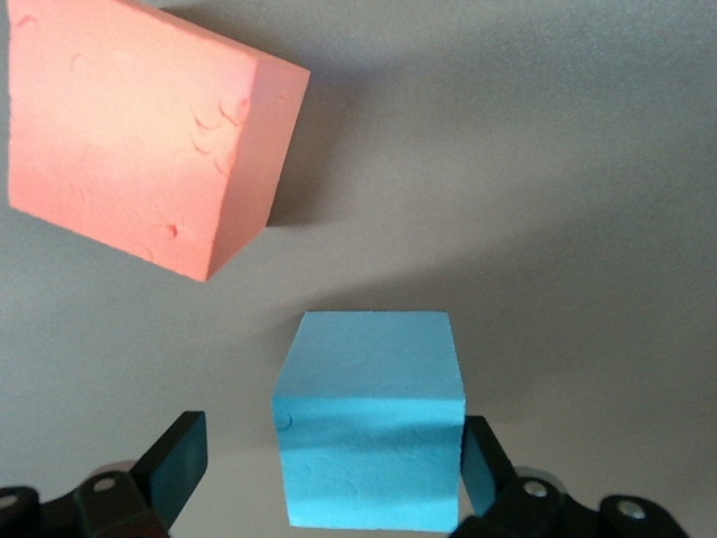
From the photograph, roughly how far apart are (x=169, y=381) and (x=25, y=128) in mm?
135

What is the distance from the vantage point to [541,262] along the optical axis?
17.5 centimetres

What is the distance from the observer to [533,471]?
113mm

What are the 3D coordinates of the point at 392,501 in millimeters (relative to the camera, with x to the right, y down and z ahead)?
(10, 77, 147)

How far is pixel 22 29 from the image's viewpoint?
102 mm

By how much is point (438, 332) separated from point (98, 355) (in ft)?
0.537

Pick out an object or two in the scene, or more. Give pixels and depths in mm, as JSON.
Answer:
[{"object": "light blue block", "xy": [372, 432], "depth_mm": 137}]

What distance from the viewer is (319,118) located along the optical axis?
0.525 feet

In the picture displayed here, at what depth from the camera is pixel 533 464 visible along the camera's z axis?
8.44 inches

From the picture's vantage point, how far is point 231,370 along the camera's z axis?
0.206 m

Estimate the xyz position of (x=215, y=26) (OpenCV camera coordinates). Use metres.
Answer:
(-0.051, -0.087, 0.151)

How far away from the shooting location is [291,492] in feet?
0.487

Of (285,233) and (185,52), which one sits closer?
(185,52)

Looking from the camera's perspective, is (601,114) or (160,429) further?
(160,429)

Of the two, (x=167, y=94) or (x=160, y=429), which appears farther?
(x=160, y=429)

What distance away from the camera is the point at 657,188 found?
0.527 feet

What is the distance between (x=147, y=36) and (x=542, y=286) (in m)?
0.159

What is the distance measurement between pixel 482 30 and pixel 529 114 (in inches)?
1.30
